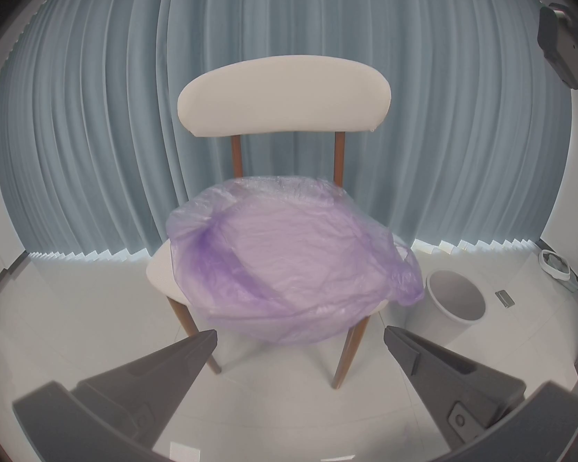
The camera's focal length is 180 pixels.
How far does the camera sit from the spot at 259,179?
approximately 381 mm
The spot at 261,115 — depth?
approximately 362 mm
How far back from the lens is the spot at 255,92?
approximately 329 mm
